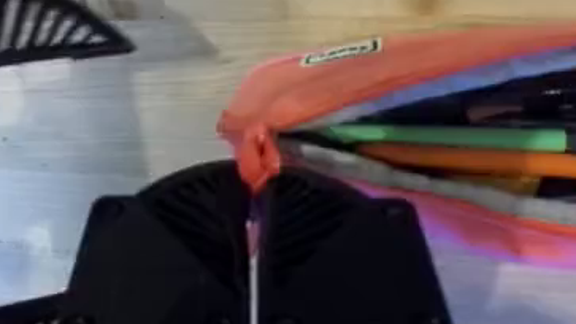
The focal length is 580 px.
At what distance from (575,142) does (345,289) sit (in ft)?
0.557

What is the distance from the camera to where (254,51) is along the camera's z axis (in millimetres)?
317

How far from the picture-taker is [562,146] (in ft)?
0.833

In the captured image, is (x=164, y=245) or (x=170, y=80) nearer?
(x=164, y=245)

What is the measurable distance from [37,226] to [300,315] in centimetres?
27.9

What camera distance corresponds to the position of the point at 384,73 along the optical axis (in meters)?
0.216

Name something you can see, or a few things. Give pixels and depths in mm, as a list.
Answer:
- pens (480,153): 254 mm

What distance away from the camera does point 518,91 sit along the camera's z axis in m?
0.257

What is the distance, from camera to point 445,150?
25.3 cm

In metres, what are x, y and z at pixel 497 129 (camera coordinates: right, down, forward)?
(0.089, -0.014, 0.255)

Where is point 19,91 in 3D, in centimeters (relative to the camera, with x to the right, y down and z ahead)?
(-16.5, -4.3, 34.6)

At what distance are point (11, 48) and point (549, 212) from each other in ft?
0.700

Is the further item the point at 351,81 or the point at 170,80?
the point at 170,80

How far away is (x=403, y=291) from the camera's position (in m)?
0.126

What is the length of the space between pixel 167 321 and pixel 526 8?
0.817 feet

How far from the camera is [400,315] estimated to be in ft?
0.395

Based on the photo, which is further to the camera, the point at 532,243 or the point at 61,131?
the point at 61,131

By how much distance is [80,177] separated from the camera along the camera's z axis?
1.124ft
